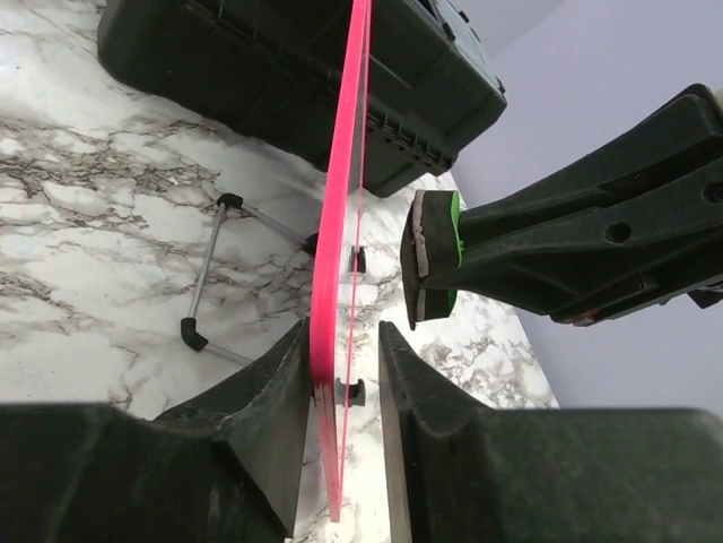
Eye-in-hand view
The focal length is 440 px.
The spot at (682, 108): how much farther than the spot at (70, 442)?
13.0 cm
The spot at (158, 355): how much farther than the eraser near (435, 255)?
12.4 cm
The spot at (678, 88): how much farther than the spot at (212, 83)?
31.1 cm
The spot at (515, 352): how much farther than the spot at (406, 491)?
68.5 cm
